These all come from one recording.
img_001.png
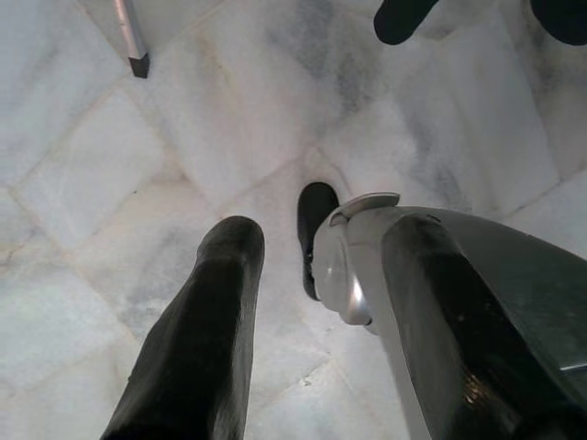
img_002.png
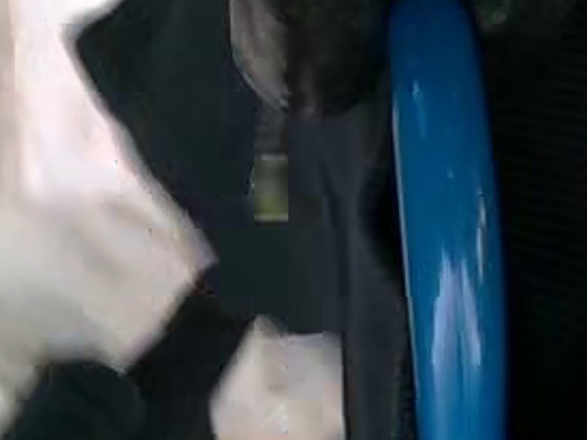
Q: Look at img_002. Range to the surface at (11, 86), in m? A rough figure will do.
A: 0.88 m
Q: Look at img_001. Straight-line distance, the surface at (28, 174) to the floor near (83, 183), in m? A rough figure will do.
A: 0.09 m
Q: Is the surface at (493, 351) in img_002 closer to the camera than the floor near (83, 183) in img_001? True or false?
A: True
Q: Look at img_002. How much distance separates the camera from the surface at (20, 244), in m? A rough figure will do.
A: 0.96 m
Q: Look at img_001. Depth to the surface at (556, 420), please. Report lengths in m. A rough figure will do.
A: 0.06 m
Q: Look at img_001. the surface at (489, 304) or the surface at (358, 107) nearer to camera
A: The surface at (489, 304)
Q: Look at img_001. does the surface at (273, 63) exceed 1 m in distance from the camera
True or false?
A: False
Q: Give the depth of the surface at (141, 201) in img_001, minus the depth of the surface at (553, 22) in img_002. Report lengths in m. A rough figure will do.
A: 0.54 m
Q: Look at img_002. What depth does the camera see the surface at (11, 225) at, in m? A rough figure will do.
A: 0.96 m
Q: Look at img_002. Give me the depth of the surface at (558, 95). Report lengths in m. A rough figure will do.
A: 0.08 m
